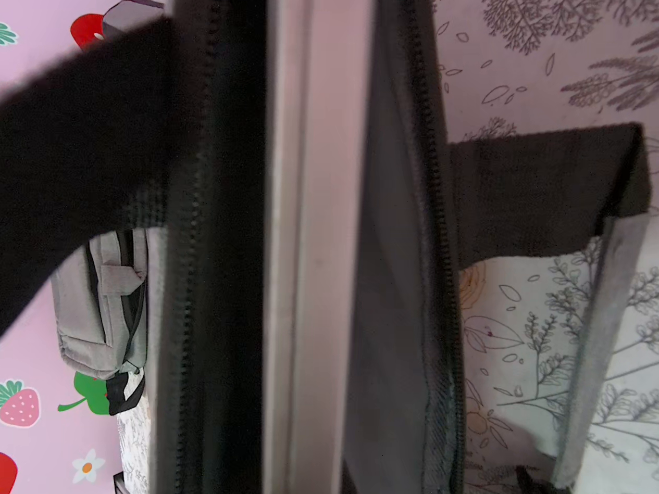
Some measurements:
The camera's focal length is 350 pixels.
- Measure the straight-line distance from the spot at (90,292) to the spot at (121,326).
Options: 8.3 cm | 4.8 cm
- 8.3 cm
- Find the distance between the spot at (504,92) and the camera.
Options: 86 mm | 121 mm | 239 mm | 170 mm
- 170 mm
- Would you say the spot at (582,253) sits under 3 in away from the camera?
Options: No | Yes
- No
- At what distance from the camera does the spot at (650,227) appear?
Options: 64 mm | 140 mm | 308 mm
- 140 mm
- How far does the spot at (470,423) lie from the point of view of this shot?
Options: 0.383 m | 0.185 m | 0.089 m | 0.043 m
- 0.185 m
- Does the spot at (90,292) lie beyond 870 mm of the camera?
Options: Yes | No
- No
